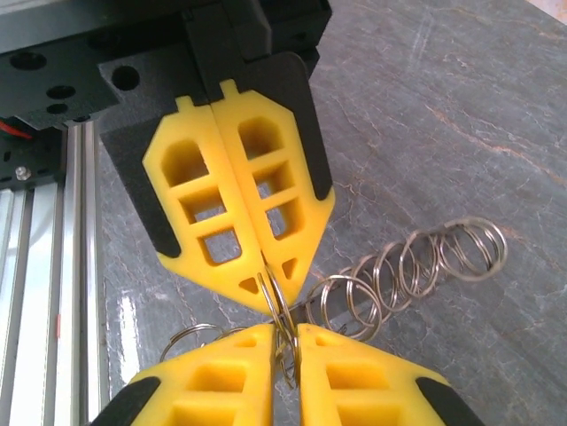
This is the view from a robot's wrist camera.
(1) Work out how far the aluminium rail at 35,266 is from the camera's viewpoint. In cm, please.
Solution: about 30.3 centimeters
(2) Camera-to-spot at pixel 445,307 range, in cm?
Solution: about 27.9 centimeters
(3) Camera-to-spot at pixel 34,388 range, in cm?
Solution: about 24.7 centimeters
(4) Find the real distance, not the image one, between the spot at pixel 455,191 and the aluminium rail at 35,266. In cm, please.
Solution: about 40.1 centimeters
